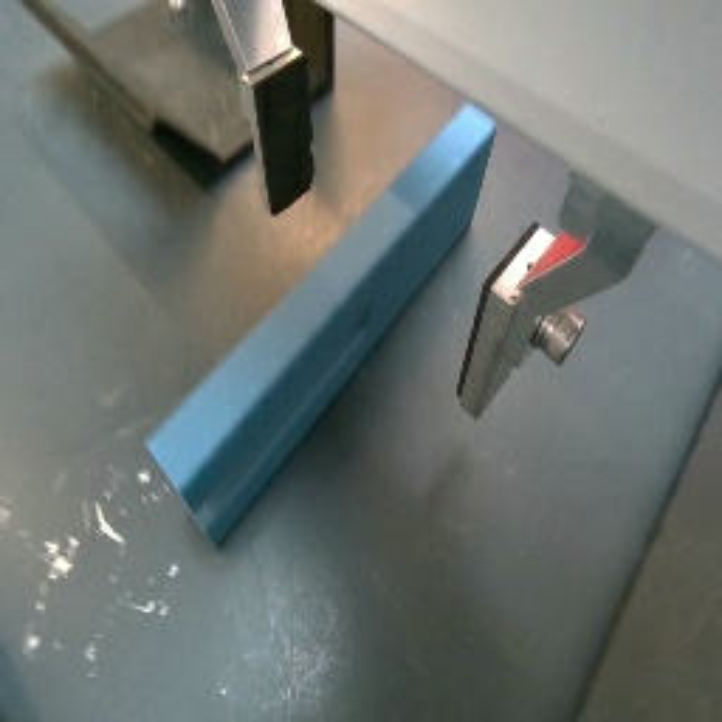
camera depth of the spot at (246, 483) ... 13.5 centimetres.
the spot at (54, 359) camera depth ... 16.7 centimetres.
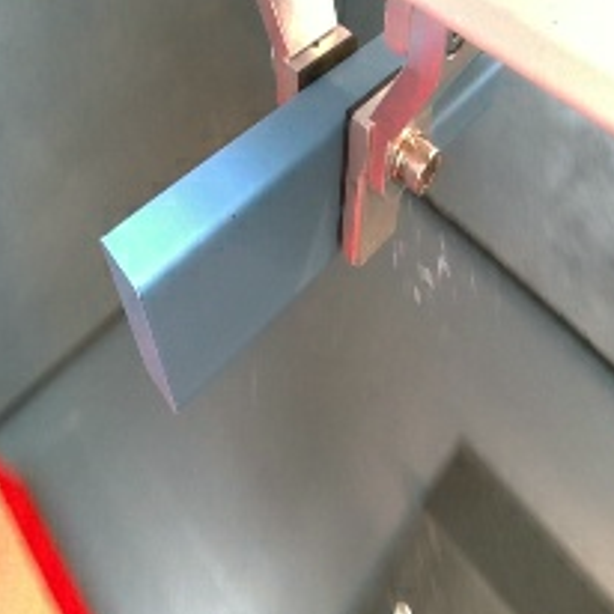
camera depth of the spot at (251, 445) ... 29.1 centimetres.
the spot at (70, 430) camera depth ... 29.0 centimetres.
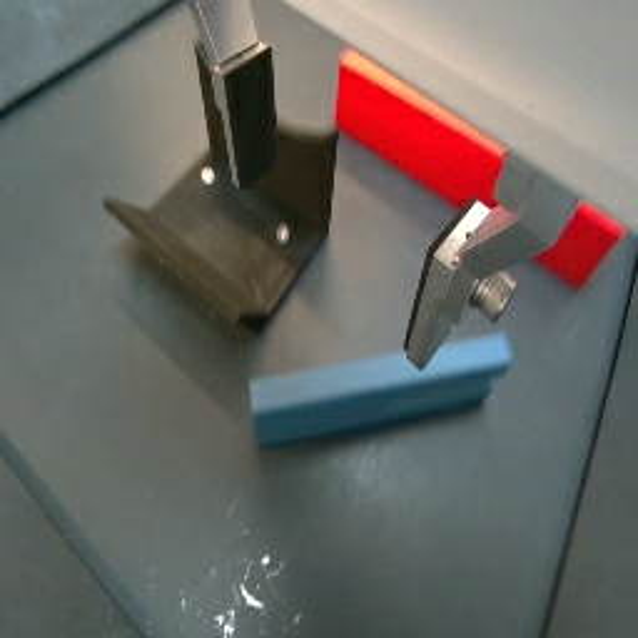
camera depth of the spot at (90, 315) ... 26.8 centimetres.
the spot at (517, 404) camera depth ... 25.5 centimetres.
